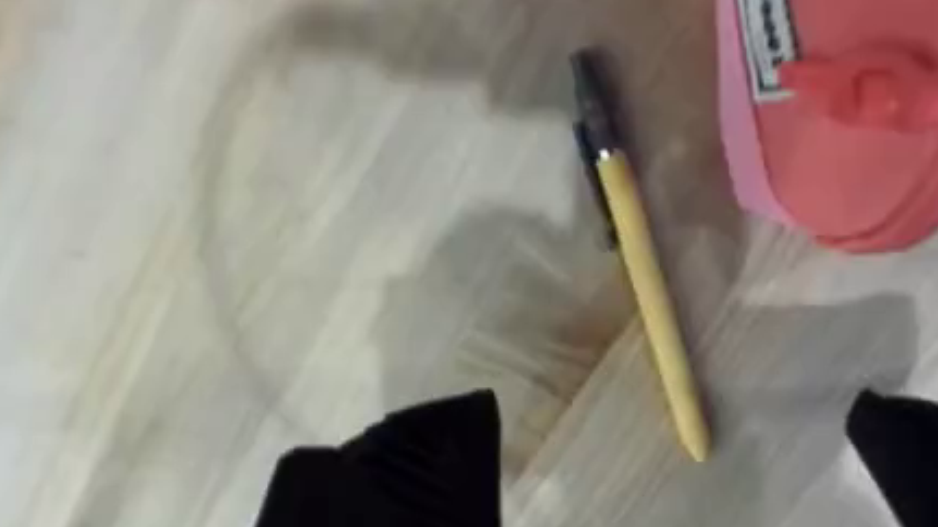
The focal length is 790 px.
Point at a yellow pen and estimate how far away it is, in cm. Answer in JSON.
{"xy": [645, 295], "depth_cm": 26.7}
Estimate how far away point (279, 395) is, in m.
0.294
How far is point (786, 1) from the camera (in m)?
0.205
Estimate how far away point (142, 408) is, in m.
0.298
